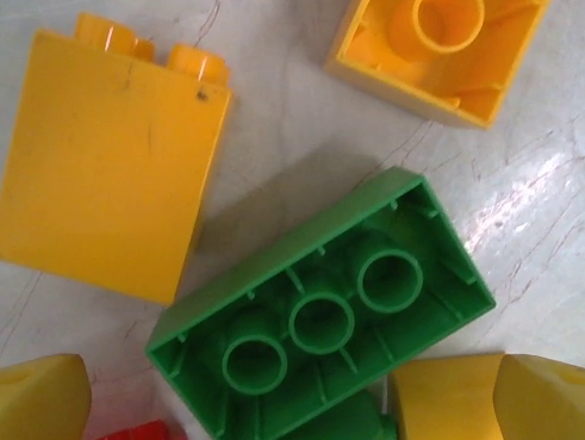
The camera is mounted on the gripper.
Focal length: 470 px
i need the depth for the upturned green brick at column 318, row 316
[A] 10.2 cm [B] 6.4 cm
[A] 10.2 cm
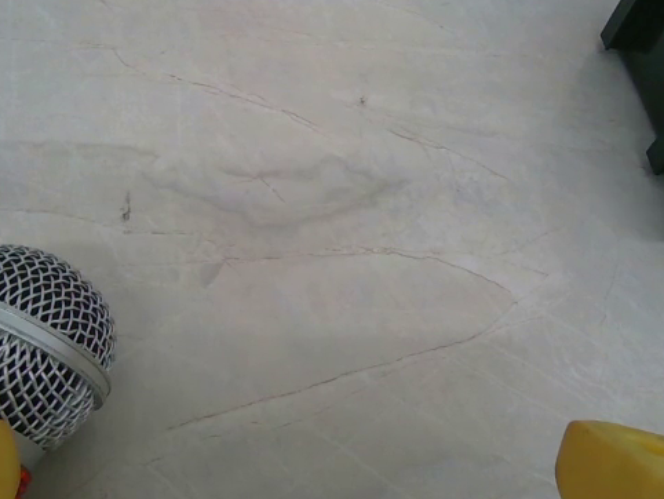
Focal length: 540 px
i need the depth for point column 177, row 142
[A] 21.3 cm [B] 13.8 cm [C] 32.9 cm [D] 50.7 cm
[A] 21.3 cm
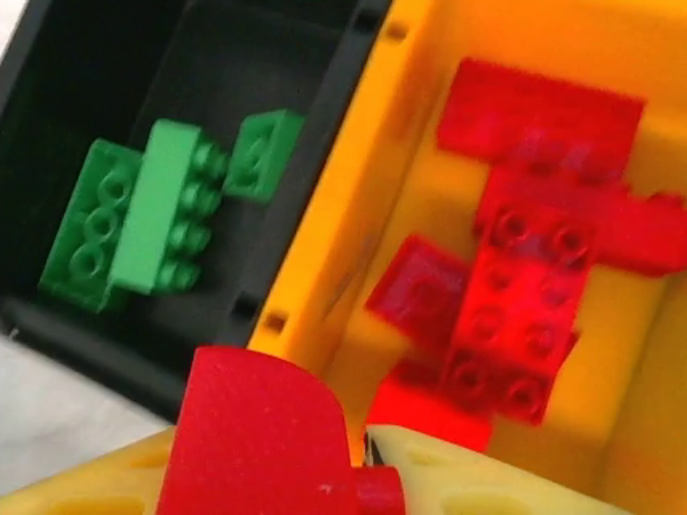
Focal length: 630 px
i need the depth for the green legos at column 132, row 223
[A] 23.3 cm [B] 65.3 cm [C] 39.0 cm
[A] 23.3 cm
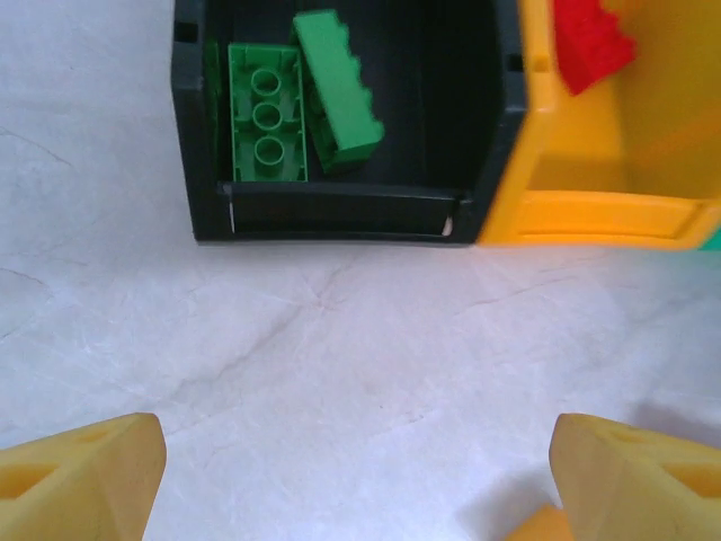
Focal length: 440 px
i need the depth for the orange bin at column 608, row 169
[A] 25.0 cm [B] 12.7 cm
[A] 25.0 cm
